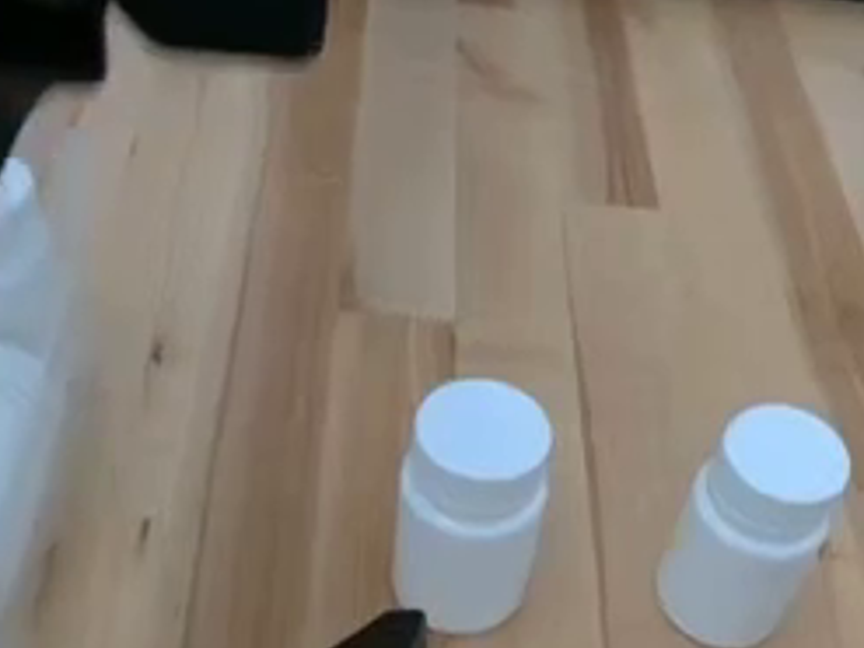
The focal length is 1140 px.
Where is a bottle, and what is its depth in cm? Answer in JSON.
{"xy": [767, 488], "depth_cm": 29.6}
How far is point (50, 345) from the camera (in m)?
0.346
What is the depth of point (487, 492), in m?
0.286
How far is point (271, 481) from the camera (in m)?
0.357
